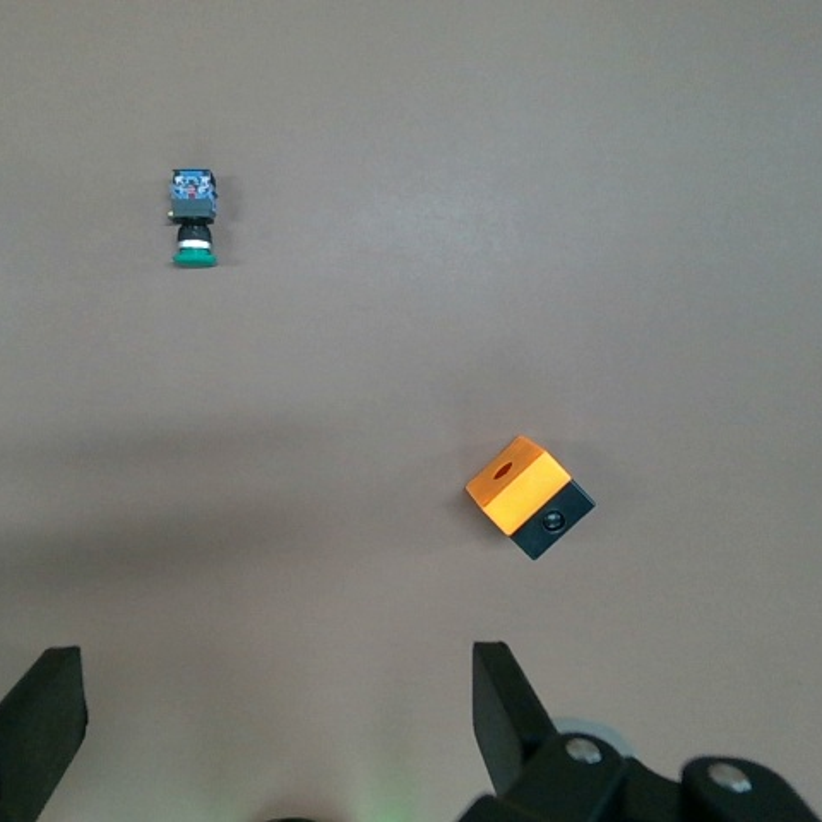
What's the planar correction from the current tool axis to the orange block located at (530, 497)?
7.3 inches right, then 2.1 inches down

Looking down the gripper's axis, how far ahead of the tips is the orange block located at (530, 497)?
15.0 inches

